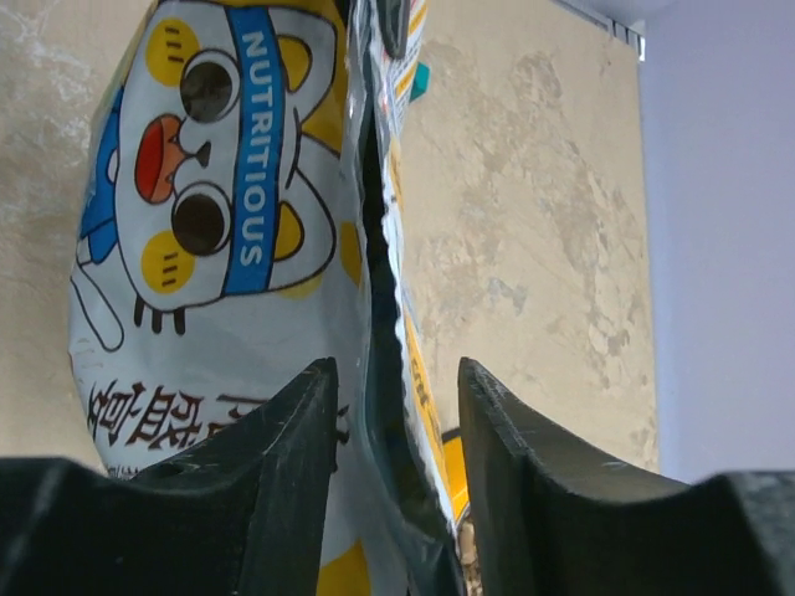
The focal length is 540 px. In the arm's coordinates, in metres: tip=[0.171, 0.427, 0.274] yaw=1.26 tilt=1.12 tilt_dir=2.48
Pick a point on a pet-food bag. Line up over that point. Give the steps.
Pet-food bag: pixel (221, 278)
Going straight down, the gripper lands at: (394, 401)
Gap right in the picture ≈ -0.031 m
Gap up in the picture ≈ 0.041 m
Picture right, in the arm's axes = (cos(yaw), sin(yaw)) = (cos(1.26), sin(1.26)) = (0.306, 0.952)
Picture up, in the arm's axes = (-sin(yaw), cos(yaw)) = (-0.952, 0.306)
Move = gap right × picture right + gap up × picture up = -0.031 × (0.306, 0.952) + 0.041 × (-0.952, 0.306) = (-0.049, -0.017) m
New position = tip + move = (0.171, 0.427) + (-0.049, -0.017) = (0.122, 0.410) m
Distance to move = √((-0.049)² + (-0.017)²) = 0.052 m
Lined up already (within 0.02 m)? 0.052 ≥ 0.02, so no
